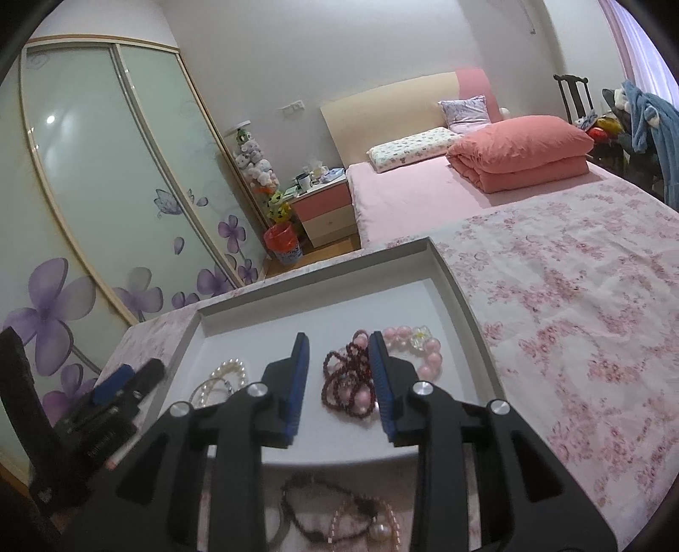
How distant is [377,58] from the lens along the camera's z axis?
1530 mm

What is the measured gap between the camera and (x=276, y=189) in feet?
6.69

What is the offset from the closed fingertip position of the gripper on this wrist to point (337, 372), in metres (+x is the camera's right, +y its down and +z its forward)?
(-0.002, 0.040, 0.071)

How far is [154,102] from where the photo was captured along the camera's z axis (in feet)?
3.66

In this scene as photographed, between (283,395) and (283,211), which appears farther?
(283,211)

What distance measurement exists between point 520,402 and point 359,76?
226.3 centimetres

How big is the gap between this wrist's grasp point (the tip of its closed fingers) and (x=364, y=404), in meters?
0.07

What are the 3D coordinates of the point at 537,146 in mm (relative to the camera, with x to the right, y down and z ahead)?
(846, -553, 760)

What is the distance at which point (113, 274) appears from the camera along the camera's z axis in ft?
2.62

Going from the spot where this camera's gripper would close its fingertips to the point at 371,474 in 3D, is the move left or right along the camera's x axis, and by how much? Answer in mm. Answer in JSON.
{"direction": "right", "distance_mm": 21}

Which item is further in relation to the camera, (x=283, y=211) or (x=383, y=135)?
(x=283, y=211)

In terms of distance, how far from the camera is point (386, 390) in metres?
0.09

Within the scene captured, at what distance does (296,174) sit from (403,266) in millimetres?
2081

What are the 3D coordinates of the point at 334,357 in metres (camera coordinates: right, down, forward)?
(-0.004, 0.073, 0.230)

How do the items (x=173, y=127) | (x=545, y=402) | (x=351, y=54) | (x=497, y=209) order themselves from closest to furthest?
(x=545, y=402) < (x=497, y=209) < (x=173, y=127) < (x=351, y=54)

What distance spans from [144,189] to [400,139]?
1.77 meters

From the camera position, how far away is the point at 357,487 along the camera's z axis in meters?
0.13

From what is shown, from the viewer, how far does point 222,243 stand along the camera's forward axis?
1.65m

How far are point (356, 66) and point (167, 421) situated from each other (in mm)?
2309

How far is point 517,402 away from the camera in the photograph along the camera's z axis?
0.435 ft

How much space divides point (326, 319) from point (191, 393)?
0.19 meters

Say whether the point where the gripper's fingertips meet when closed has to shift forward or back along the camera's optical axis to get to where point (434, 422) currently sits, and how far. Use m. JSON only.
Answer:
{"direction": "back", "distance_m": 0.066}

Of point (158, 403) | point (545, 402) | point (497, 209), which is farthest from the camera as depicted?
point (497, 209)

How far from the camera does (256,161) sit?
1.87 metres

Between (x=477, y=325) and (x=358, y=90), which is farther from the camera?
(x=358, y=90)

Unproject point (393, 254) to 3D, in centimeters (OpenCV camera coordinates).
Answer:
(6.0, -2.5, 28.1)

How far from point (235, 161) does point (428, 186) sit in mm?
1498
